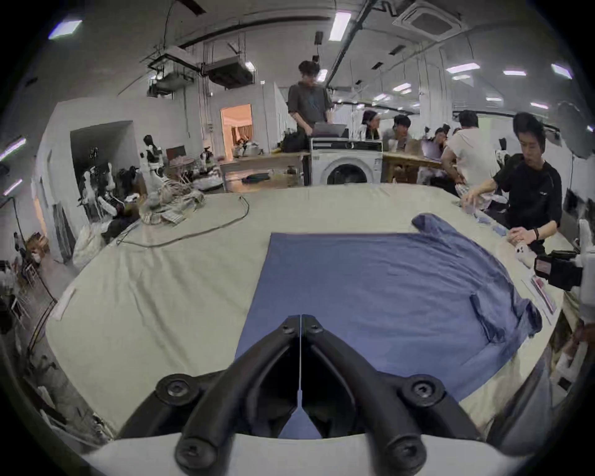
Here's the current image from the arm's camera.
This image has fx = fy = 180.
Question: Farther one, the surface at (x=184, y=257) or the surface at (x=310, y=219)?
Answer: the surface at (x=310, y=219)

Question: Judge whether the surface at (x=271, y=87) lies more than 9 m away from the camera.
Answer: no

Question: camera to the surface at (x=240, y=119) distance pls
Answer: 5.04 m

